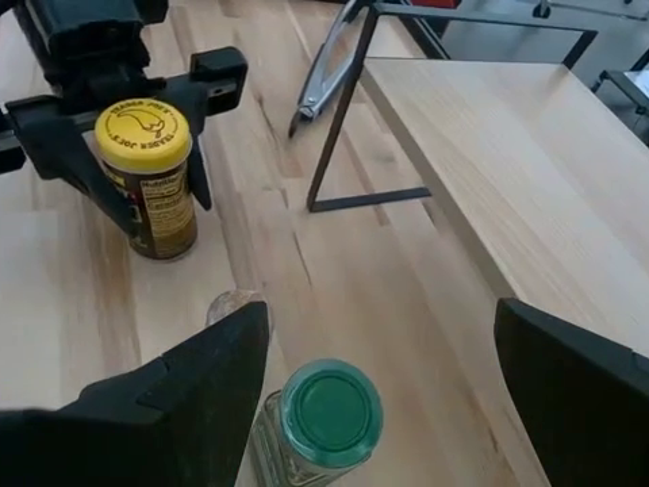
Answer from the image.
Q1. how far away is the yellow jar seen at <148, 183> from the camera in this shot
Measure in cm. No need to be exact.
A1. It's about 26 centimetres away.

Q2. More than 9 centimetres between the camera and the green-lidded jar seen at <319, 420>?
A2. yes

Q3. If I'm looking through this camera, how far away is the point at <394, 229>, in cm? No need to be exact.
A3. The point at <394, 229> sits about 41 centimetres away.

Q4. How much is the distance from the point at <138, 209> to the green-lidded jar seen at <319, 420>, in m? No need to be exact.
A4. Roughly 0.17 metres.

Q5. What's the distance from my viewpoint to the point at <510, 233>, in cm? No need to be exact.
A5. The depth is 22 centimetres.

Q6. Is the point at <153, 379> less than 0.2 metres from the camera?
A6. yes

